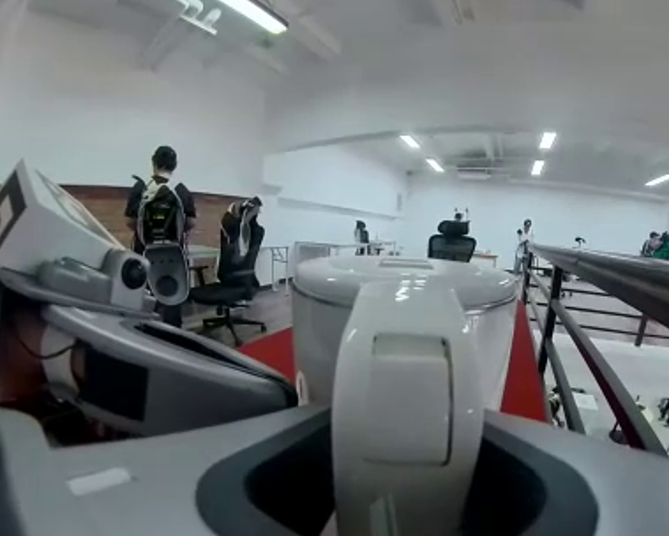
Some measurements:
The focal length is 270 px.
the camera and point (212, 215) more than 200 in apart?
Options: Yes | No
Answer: No
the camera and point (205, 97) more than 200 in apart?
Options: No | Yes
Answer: No
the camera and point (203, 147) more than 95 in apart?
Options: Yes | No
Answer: Yes
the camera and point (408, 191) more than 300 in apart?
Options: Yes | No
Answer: No
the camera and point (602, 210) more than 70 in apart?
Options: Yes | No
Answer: Yes
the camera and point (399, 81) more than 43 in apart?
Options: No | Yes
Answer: Yes
